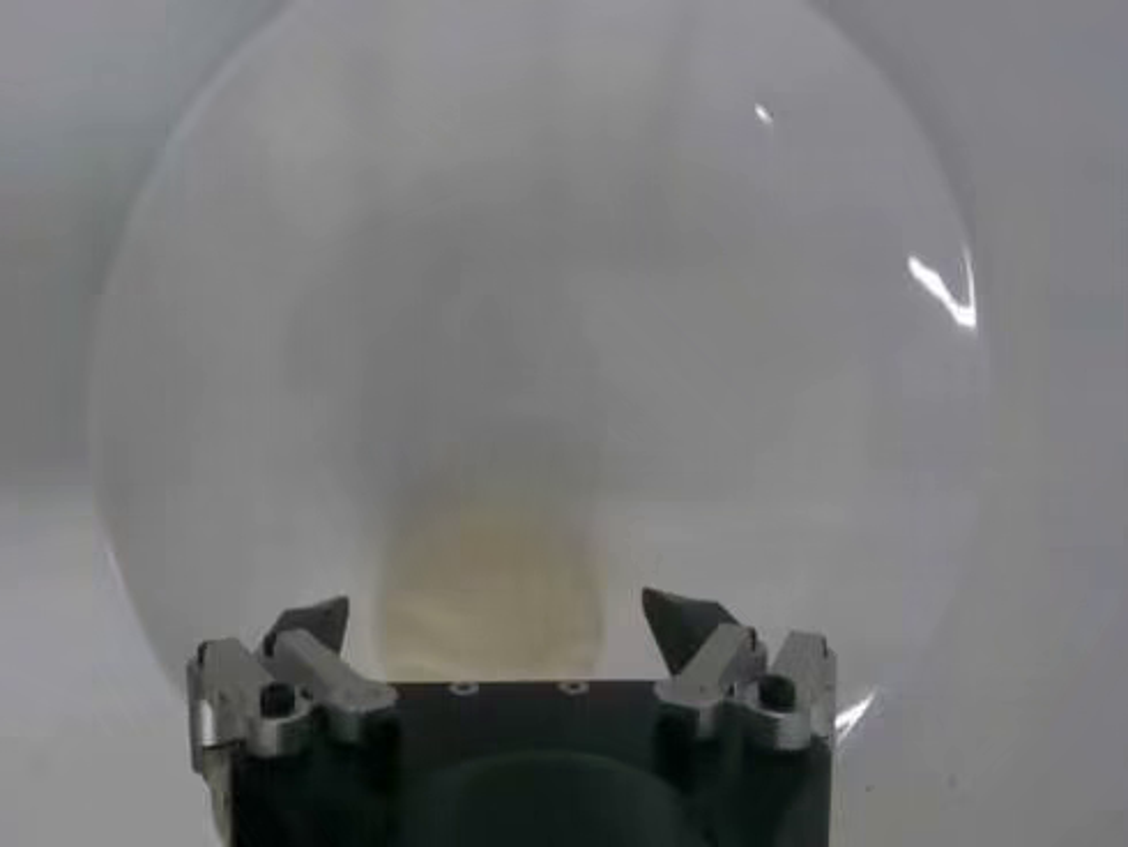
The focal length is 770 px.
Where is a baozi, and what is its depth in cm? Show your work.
Location: (491, 588)
Edges: (381, 591), (602, 585)
Apparent size = sqrt((602 - 381)**2 + (591 - 585)**2) = 221 px
Physical size ~ 8.2 cm
Distance = focal length * physical size / apparent size = 770 * 8.2 / 221 = 28.6 cm
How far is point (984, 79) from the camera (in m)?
0.299
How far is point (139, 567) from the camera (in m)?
0.244
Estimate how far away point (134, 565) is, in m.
0.244
